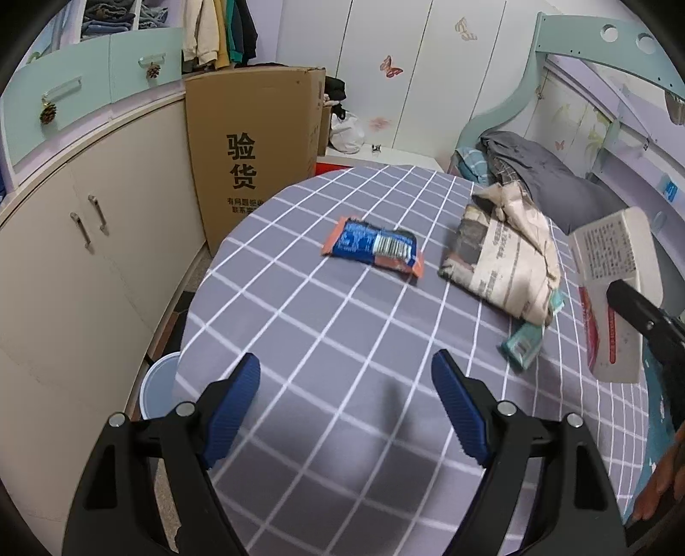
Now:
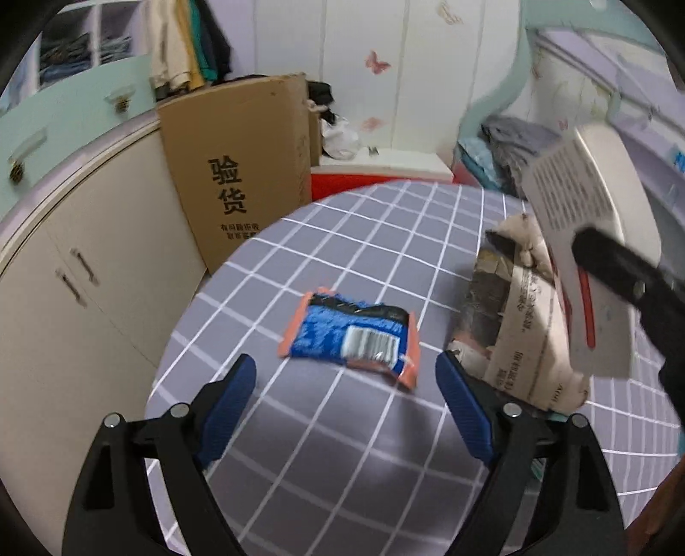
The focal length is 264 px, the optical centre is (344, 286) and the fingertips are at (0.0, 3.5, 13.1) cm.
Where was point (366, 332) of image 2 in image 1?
[389, 239]
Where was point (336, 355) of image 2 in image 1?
[369, 250]
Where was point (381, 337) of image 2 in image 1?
[399, 243]
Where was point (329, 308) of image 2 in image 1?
[361, 225]
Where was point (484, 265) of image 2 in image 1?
[469, 215]
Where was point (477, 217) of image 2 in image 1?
[466, 198]
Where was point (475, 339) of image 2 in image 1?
[463, 259]
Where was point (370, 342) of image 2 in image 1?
[392, 244]
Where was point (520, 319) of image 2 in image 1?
[495, 250]
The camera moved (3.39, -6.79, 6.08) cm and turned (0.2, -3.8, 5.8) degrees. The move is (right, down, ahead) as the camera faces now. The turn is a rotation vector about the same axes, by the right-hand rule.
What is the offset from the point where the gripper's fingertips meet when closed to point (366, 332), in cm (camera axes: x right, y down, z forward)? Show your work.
Same point in image 1: (389, 239)
Lens distortion: small
Corrected for the turn = (389, 239) rotated by (-0.2, 3.8, -5.8) degrees = (402, 234)
Shift in y = 234 − 332 = -98 px
Pixels from centre = 234 − 286 = -52 px
Depth = (focal length × move down − pixels from centre × move ahead) / shift = (264 × (-6.79) − (-52) × 6.08) / (-98) = (-1792.56 − (-316.16)) / (-98) = -1476.4 / (-98) = 15.1 cm
Right of the camera = (x − centre x) × depth / focal length = (366 − 344) × 15.1 / 264 = 1.3 cm
Down from the camera = (y − centre y) × depth / focal length = (332 − 286) × 15.1 / 264 = 2.6 cm
From the fingertips = (right, down, depth) − fingertips = (1.3, 2.6, 15.1) − (0.0, 3.5, 13.1) = (1.3, -0.9, 2.0) cm
Would closing now pinch that exact spot? no
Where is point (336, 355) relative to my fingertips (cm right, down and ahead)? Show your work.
Same point in image 1: (369, 250)
Lens distortion: small
Corrected for the turn = (369, 250) rotated by (-0.2, 3.8, -5.8) degrees = (383, 247)
Shift in y = 247 − 355 = -108 px
Pixels from centre = 247 − 286 = -39 px
Depth = (focal length × move down − pixels from centre × move ahead) / shift = (264 × (-6.79) − (-39) × 6.08) / (-108) = (-1792.56 − (-237.12)) / (-108) = -1555.44 / (-108) = 14.4 cm
Right of the camera = (x − centre x) × depth / focal length = (336 − 344) × 14.4 / 264 = -0.4 cm
Down from the camera = (y − centre y) × depth / focal length = (355 − 286) × 14.4 / 264 = 3.8 cm
From the fingertips = (right, down, depth) − fingertips = (-0.4, 3.8, 14.4) − (0.0, 3.5, 13.1) = (-0.4, 0.3, 1.3) cm
Would closing now pinch that exact spot? maybe
